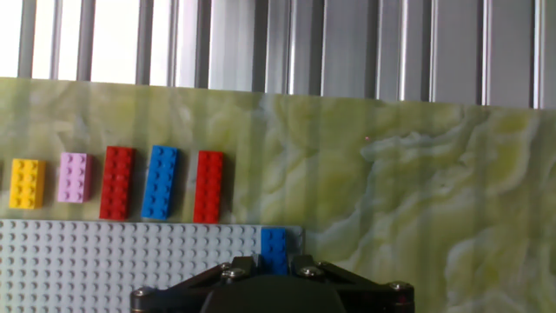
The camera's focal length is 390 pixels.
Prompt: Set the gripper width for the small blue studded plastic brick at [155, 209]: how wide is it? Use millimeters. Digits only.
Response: 16

